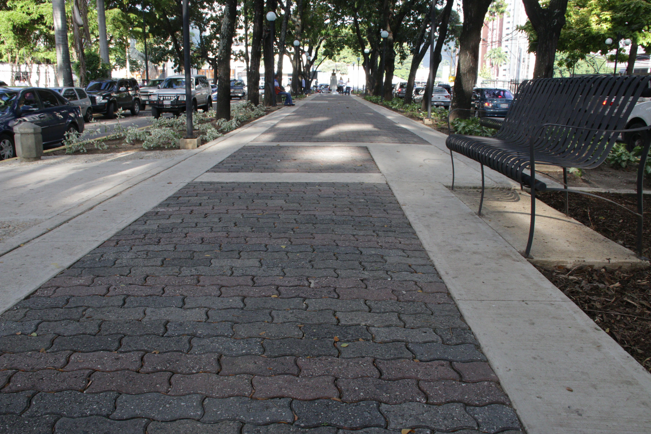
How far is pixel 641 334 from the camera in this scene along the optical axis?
300 centimetres

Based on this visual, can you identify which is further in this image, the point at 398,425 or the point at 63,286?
the point at 63,286

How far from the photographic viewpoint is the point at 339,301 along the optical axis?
3.32m

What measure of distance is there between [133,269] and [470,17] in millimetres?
14925

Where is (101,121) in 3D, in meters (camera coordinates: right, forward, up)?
(-9.95, 21.89, 4.25)

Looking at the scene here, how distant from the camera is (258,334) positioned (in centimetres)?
289

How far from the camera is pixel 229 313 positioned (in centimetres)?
314

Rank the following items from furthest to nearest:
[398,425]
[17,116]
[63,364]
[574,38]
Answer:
[574,38]
[17,116]
[63,364]
[398,425]

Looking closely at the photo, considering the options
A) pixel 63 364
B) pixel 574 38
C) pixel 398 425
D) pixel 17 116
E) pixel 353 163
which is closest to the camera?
pixel 398 425

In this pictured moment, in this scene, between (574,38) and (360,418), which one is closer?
(360,418)

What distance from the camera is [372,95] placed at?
44.8m

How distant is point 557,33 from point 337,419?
13.3 m

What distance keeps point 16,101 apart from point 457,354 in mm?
11660

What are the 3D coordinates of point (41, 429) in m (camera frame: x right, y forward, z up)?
(-1.21, 2.10, -0.90)

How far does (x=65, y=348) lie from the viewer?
8.98 ft

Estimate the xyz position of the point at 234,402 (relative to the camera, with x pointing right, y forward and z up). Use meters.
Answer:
(-0.42, 2.28, -0.86)

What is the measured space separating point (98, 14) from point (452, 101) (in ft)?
83.9

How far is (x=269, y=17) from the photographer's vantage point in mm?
23734

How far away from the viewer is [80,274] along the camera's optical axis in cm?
379

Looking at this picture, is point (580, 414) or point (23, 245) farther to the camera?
point (23, 245)

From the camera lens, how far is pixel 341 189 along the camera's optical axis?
6.70 meters

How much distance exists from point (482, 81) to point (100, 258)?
71810mm

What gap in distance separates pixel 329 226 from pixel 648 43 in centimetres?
3433
